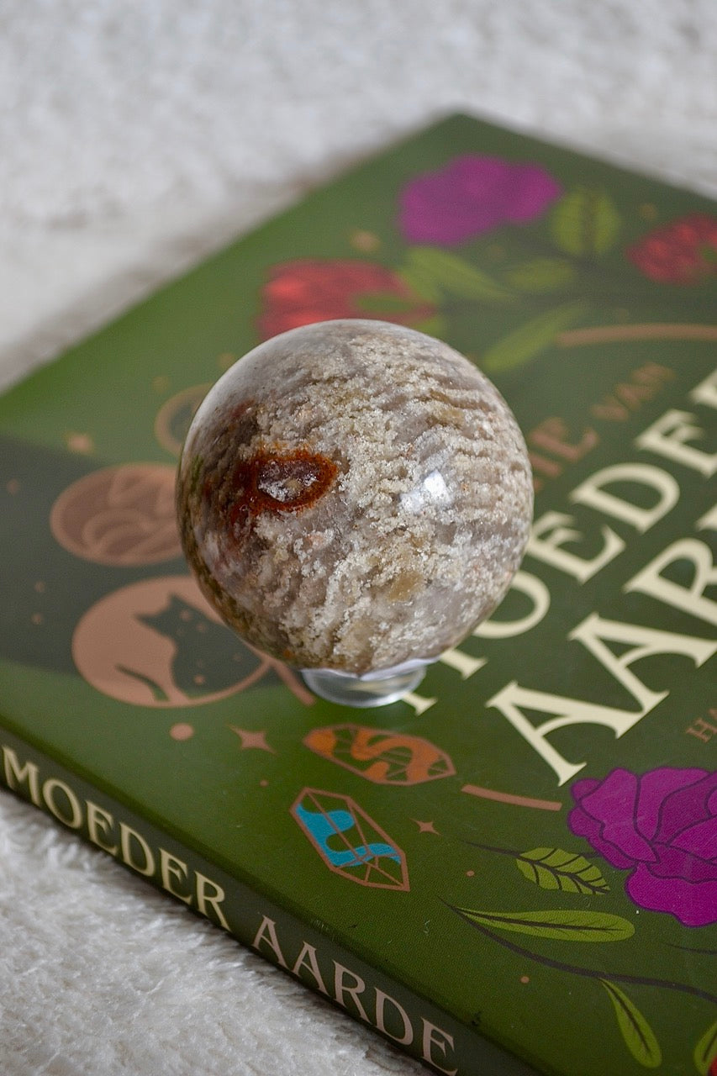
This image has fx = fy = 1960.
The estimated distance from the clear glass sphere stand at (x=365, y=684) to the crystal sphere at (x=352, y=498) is 5.6 cm.
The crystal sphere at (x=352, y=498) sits 31.5 cm from the camera.
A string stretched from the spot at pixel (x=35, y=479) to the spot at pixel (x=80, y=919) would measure 9.9 cm.
